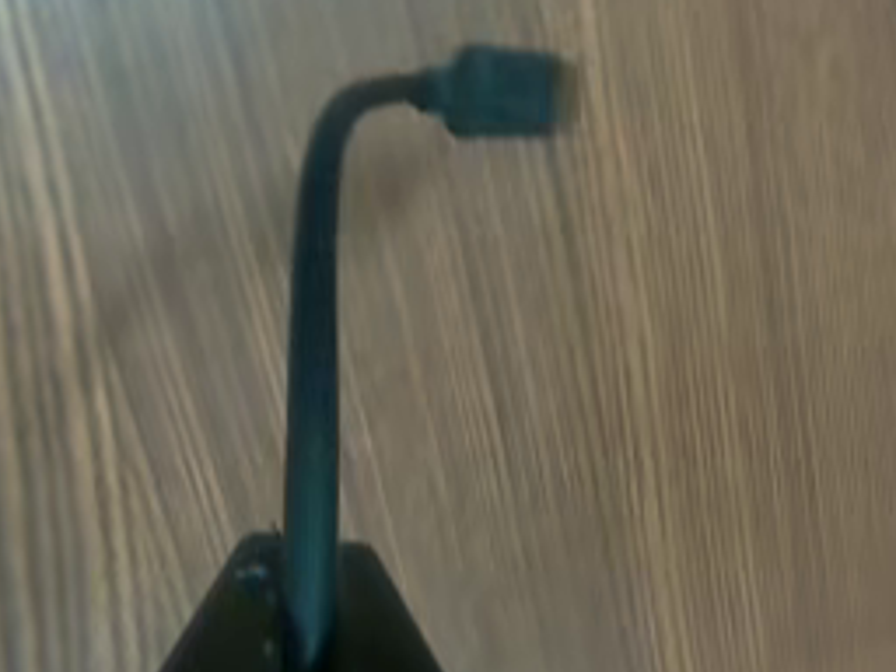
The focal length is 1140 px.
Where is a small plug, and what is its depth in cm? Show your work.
Pixel: (505, 85)
Edge pixels: (500, 47), (500, 134)
Size in pixels = 134 - 47 = 87 px
True size ≈ 2.1 cm
Distance from the camera = focal length * true size / size in pixels = 1140 * 2.1 / 87 = 27.5 cm
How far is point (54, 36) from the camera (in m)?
0.243
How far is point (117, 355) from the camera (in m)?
0.253
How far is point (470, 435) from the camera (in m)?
0.279
